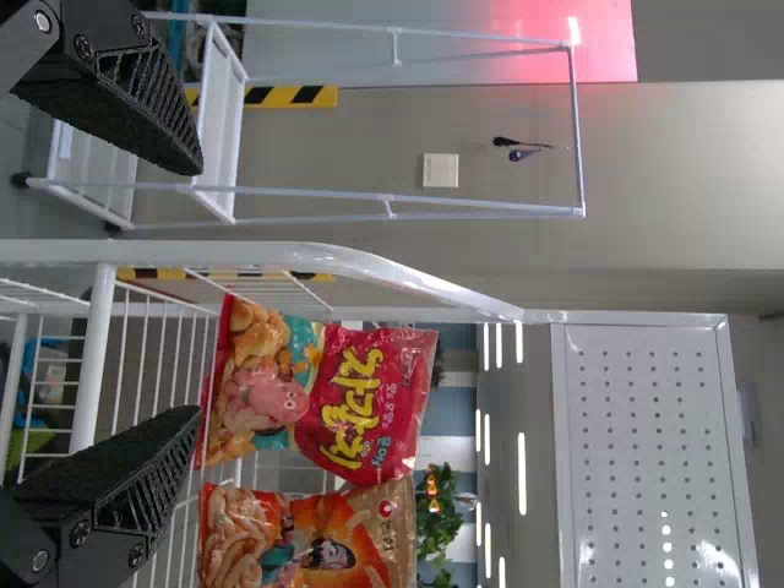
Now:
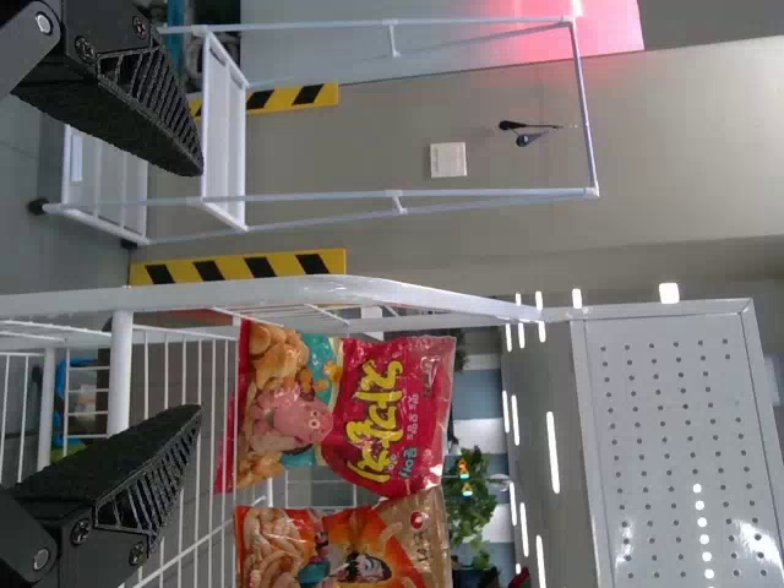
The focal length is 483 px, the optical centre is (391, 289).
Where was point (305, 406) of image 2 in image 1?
[282, 386]
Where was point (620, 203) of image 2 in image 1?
[605, 227]
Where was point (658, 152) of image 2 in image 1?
[645, 180]
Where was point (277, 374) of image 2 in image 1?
[256, 352]
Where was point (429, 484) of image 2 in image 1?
[400, 475]
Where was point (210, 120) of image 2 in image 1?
[206, 110]
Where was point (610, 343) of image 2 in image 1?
[589, 348]
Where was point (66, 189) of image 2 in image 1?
[53, 164]
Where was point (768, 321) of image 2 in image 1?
[739, 355]
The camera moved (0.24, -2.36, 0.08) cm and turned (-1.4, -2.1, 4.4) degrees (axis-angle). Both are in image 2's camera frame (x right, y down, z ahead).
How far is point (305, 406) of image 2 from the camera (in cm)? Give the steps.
Same point in image 1: (282, 386)
Lens distortion: small
With the camera's turn undone = (282, 386) rotated by (1.4, 2.1, -4.4) degrees = (308, 380)
Shift in y = 380 - 406 = -26 px
Pixels from centre = 380 - 289 = 91 px
Depth = (focal length * move down - pixels from centre * move ahead) / shift = (483 * (-2.36) - 91 * 0.08) / (-26) = (-1139.88 - 7.28) / (-26) = -1147.16 / (-26) = 44.1 cm
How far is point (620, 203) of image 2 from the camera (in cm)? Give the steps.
Same point in image 1: (605, 227)
Lens distortion: small
With the camera's turn undone = (605, 227) rotated by (1.4, 2.1, -4.4) degrees = (621, 197)
Shift in y = 197 - 203 = -6 px, too small to triangulate
Depth by eye ≈ 150.5 cm
